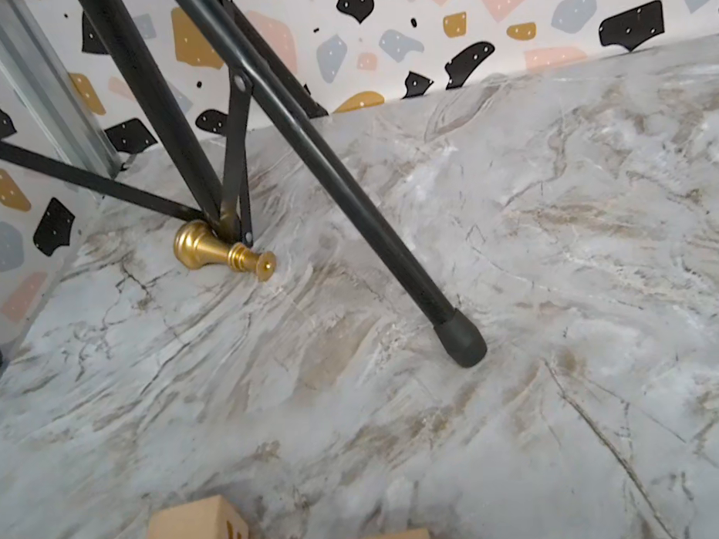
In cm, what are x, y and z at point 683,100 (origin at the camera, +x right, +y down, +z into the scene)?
(23.4, -11.4, 35.9)

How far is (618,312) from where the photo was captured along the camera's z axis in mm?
250

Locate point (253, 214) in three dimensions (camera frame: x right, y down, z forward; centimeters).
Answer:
(-7.6, -3.7, 38.8)

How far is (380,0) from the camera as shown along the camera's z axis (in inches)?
17.32

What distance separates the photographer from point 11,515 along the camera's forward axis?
26.2cm

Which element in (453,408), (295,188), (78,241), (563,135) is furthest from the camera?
(78,241)

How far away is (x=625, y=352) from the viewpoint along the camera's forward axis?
23.4 centimetres

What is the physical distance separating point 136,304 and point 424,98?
276 millimetres

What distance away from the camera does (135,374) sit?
0.306 m

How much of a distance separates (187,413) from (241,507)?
6.4cm

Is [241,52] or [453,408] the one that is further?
[453,408]

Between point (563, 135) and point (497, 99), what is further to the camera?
point (497, 99)

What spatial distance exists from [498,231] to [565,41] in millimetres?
241

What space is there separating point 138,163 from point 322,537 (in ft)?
1.260

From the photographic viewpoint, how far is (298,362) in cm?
28.1

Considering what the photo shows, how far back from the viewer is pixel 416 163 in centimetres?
38.1

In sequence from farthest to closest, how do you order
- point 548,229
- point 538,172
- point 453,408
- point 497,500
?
point 538,172, point 548,229, point 453,408, point 497,500

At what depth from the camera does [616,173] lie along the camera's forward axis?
0.323m

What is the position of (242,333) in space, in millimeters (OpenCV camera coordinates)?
(-67, 35, 307)

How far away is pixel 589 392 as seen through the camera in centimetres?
22.5

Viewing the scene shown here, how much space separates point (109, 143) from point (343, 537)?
44.9cm

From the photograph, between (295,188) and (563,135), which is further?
(295,188)

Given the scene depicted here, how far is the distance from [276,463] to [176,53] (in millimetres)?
368
